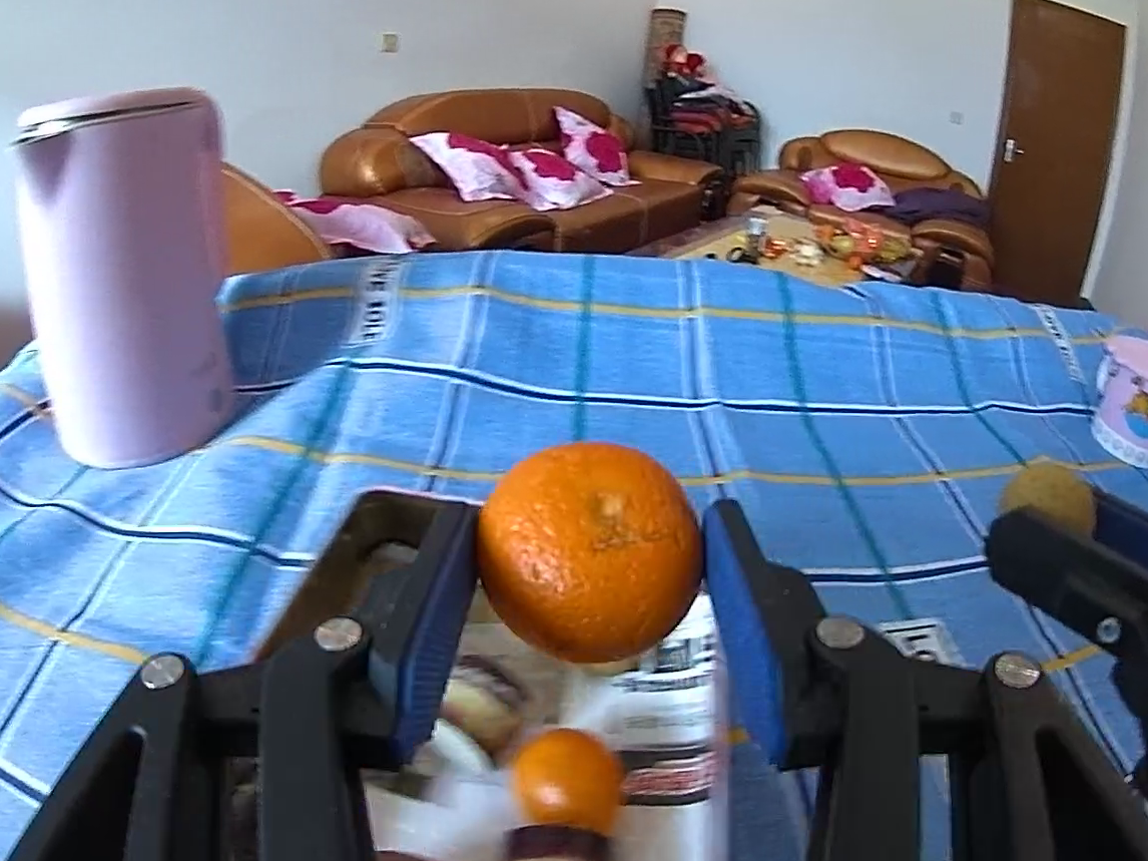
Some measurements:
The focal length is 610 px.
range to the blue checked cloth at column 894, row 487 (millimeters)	333
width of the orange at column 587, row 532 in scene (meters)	0.04
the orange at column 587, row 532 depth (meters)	0.11
